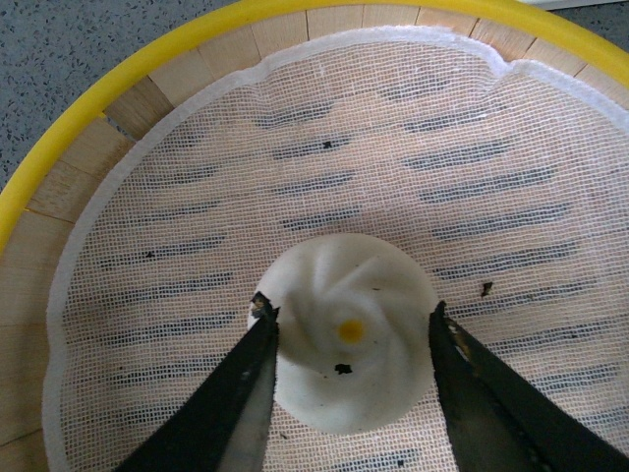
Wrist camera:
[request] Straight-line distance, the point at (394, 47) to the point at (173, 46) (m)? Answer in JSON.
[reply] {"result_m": 0.068}
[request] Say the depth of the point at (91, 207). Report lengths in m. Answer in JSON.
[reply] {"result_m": 0.123}
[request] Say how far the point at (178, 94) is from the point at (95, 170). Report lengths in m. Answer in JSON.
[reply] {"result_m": 0.034}
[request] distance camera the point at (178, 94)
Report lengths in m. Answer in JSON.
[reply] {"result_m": 0.122}
